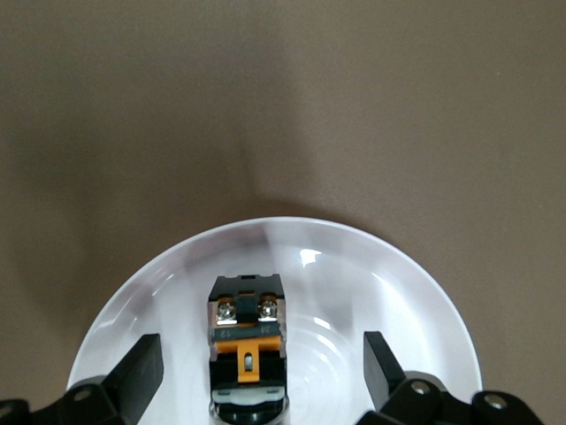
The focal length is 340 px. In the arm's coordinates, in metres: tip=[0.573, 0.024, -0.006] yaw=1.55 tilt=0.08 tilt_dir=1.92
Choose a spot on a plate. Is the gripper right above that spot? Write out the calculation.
Plate: at (350, 283)
Spot straight below the gripper: (262, 338)
Gap right in the image ~ 0.041 m
Gap up in the image ~ 0.027 m
Image right, in the arm's axes = (cos(yaw), sin(yaw)) = (cos(1.55), sin(1.55)) = (0.021, 1.000)
Image up, in the arm's axes = (-sin(yaw), cos(yaw)) = (-1.000, 0.021)
Move = gap right * image right + gap up * image up = 0.041 * (0.021, 1.000) + 0.027 * (-1.000, 0.021) = (-0.026, 0.042) m
Goal = tip + move = (0.573, 0.024) + (-0.026, 0.042) = (0.547, 0.066) m
Length of the move = sqrt((-0.026)**2 + 0.042**2) = 0.049 m
Lined up (within 0.02 m)? 0.049 >= 0.02, so no
